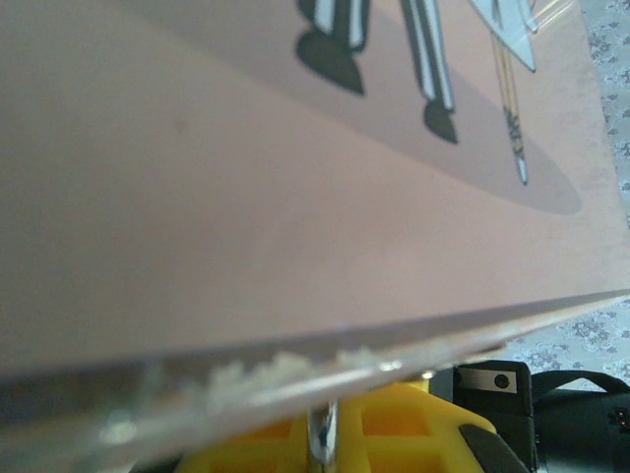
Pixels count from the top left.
The spot at pixel (545, 396) sits 21.7 centimeters from the camera.
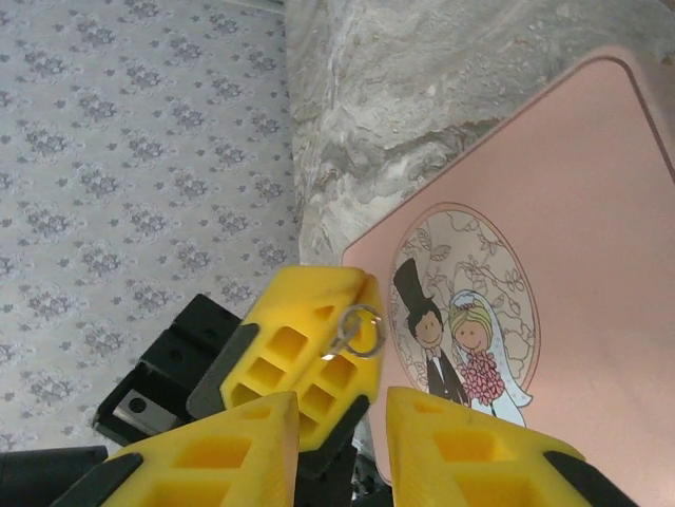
The spot at pixel (215, 40) sits 68.8 centimeters from the camera.
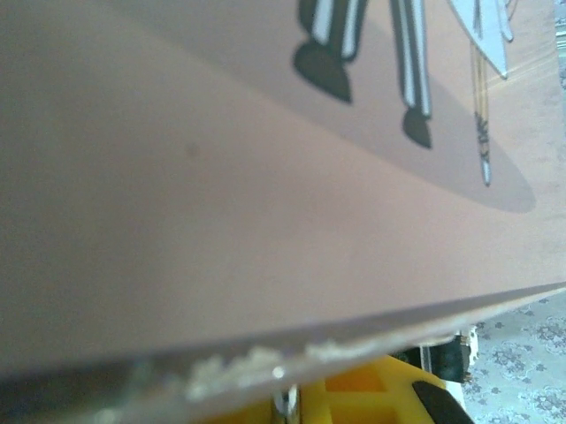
The spot at pixel (550, 374) sits 54.5 centimeters from the camera.
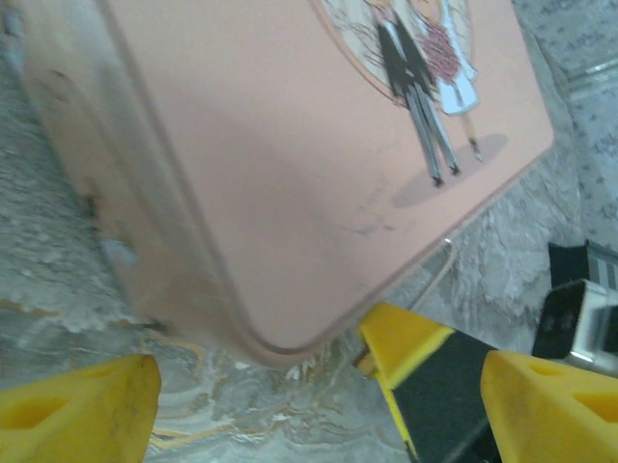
The spot at pixel (590, 234) sits 59.0 centimeters from the camera.
